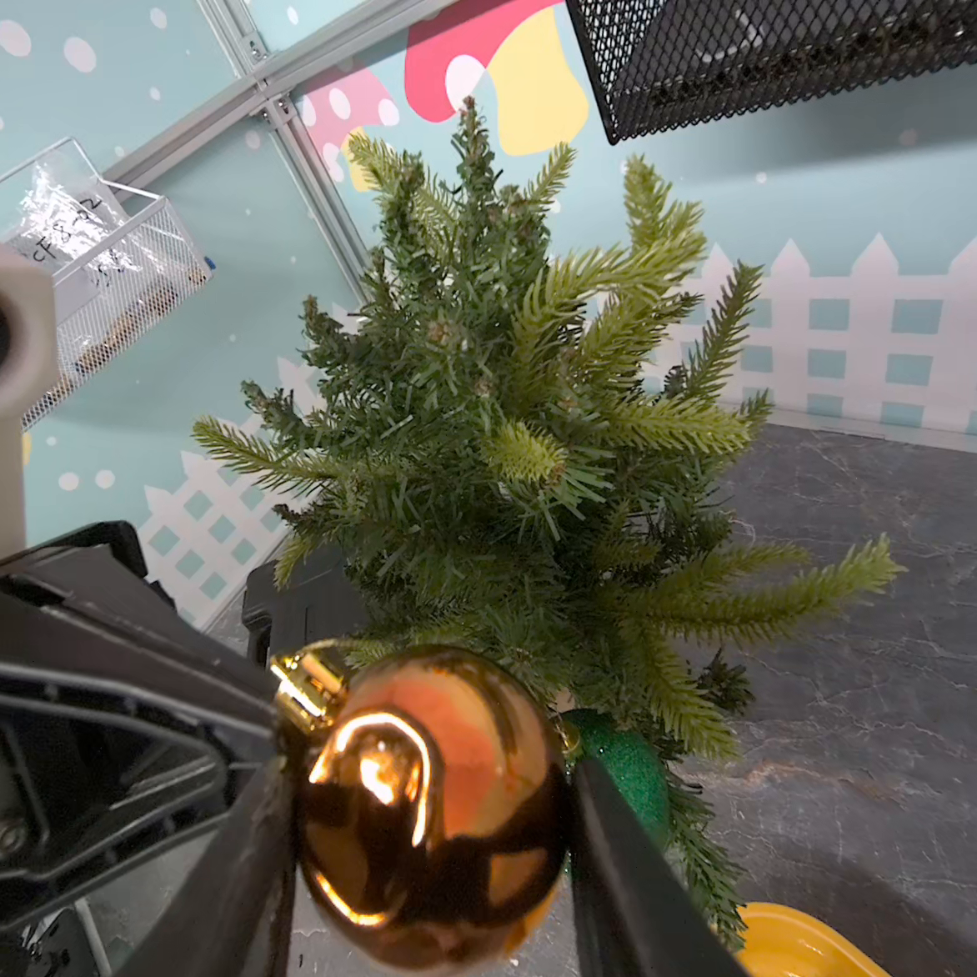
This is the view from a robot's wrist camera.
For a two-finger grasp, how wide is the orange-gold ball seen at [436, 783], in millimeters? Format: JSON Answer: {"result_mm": 37}
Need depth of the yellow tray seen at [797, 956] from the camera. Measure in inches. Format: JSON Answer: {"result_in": 11.9}
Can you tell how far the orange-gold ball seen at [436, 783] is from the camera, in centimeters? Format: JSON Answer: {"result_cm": 7.4}
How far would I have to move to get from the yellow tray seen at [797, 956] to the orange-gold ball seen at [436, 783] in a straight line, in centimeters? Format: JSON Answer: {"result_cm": 36.1}
